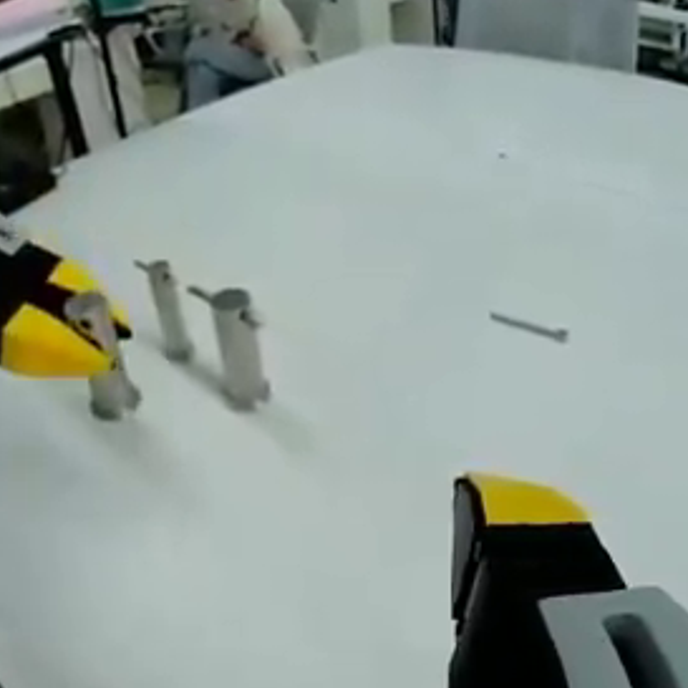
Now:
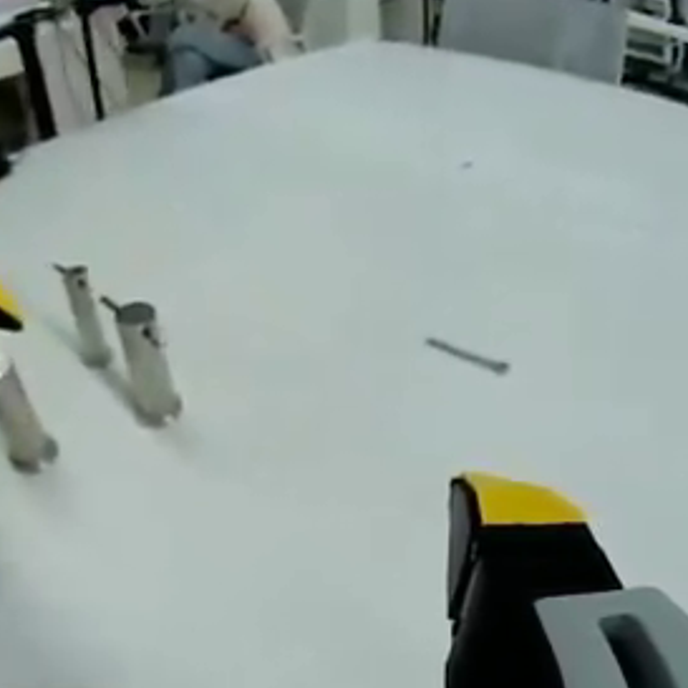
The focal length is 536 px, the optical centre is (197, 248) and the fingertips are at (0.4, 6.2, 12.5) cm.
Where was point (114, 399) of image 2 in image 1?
[200, 388]
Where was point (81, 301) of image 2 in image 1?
[165, 296]
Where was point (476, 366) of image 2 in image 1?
[537, 335]
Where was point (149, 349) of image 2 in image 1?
[245, 332]
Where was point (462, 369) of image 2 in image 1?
[523, 339]
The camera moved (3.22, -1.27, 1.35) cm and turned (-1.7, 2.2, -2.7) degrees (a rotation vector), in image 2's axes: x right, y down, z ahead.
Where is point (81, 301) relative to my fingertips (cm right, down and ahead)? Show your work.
In image 1: (165, 296)
Lens distortion: small
With the camera's turn undone = (165, 296) rotated by (1.7, -2.2, 2.7) degrees = (143, 278)
Parallax in x = 143 - 81 = 62 px
Pixels from centre = 143 - 197 = -54 px
Depth = (focal length · move right - pixels from centre · move ahead) / parallax = (536 · 3.22 - (-54) · 1.35) / 62 = (1725.92 - (-72.9)) / 62 = 1798.82 / 62 = 29.0 cm
Right of the camera = (x - centre x) · depth / focal length = (81 - 197) · 29.0 / 536 = -6.3 cm
Down from the camera = (y - centre y) · depth / focal length = (301 - 248) · 29.0 / 536 = 2.9 cm
Offset = (right, down, depth) - fingertips = (-6.3, 2.9, 29.0) - (0.4, 6.2, 12.5) = (-6.7, -3.3, 16.5) cm
If I closed now, would that point be between the fingertips? no
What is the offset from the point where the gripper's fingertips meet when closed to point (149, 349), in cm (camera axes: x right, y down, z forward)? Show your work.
In image 1: (245, 332)
Lens distortion: small
With the camera's turn undone = (245, 332) rotated by (1.7, -2.2, 2.7) degrees = (221, 317)
Parallax in x = 221 - 149 = 72 px
Pixels from centre = 221 - 197 = 24 px
Depth = (focal length · move right - pixels from centre · move ahead) / parallax = (536 · 3.22 - 24 · 1.35) / 72 = (1725.92 - 32.4) / 72 = 1693.52 / 72 = 23.5 cm
Right of the camera = (x - centre x) · depth / focal length = (149 - 197) · 23.5 / 536 = -2.1 cm
Down from the camera = (y - centre y) · depth / focal length = (349 - 248) · 23.5 / 536 = 4.4 cm
Offset = (right, down, depth) - fingertips = (-2.1, 4.4, 23.5) - (0.4, 6.2, 12.5) = (-2.5, -1.8, 11.0) cm
If I closed now, would that point be between the fingertips? no
